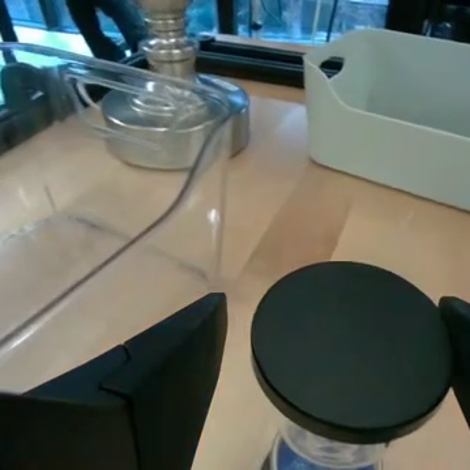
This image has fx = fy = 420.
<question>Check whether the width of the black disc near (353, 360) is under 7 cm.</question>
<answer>Yep</answer>
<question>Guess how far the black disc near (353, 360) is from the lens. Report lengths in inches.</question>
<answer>That's 3.5 in.</answer>
